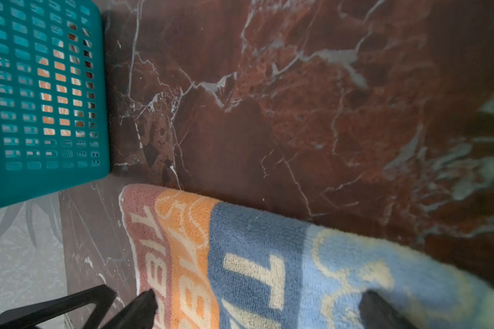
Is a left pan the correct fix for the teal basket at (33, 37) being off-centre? yes
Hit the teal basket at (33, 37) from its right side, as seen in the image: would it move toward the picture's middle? no
